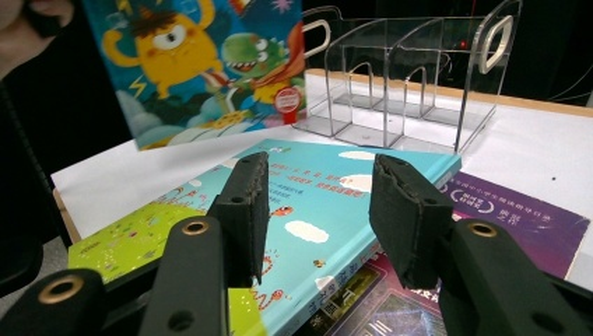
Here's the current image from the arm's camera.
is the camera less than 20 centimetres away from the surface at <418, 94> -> no
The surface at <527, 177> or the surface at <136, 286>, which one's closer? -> the surface at <136, 286>
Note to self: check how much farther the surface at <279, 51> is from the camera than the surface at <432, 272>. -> 29.9 centimetres
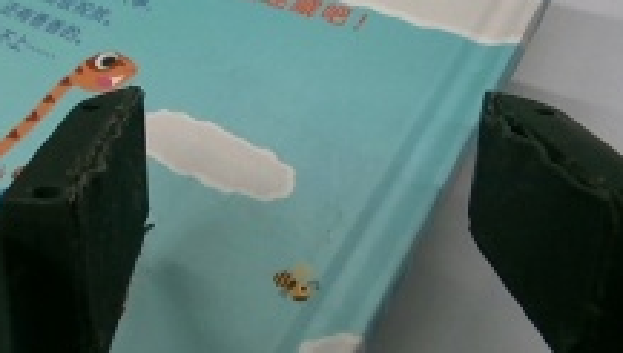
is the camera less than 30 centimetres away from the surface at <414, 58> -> yes
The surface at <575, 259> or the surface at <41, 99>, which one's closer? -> the surface at <575, 259>
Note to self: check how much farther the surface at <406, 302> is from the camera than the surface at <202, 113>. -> 3.0 centimetres
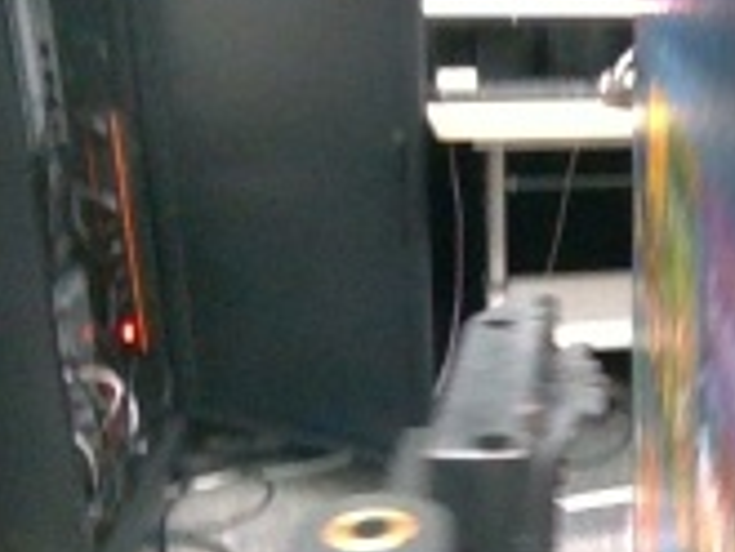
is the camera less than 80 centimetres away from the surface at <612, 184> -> no
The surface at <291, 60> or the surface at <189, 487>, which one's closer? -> the surface at <291, 60>
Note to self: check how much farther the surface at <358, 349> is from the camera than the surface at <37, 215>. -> 34.8 centimetres
